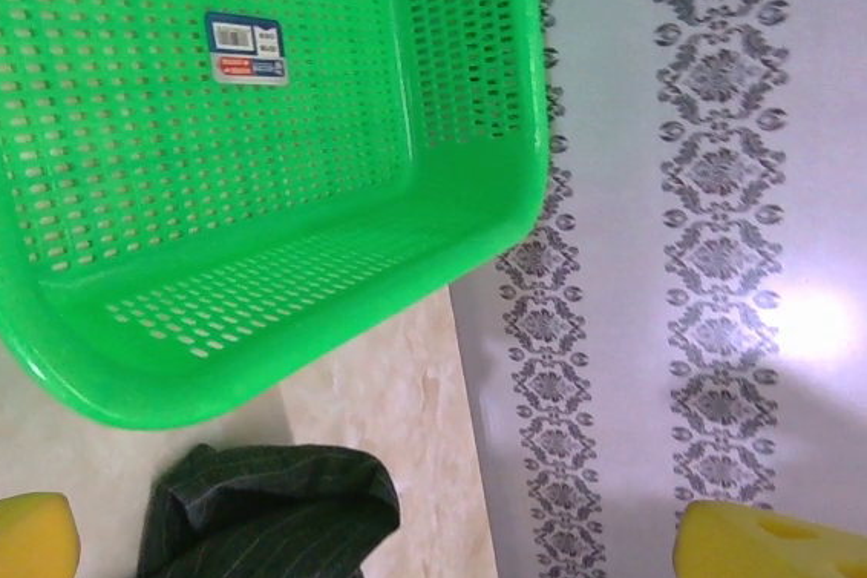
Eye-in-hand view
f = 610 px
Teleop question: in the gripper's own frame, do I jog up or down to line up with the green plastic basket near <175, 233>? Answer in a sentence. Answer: It's down.
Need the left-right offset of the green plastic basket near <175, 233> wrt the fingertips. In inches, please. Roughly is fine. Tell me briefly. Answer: Roughly 4 in left.
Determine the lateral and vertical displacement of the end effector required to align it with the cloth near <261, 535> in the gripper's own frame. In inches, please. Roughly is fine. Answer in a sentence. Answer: Go 2 in left and 6 in down.
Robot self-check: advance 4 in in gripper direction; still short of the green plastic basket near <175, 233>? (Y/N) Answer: Y
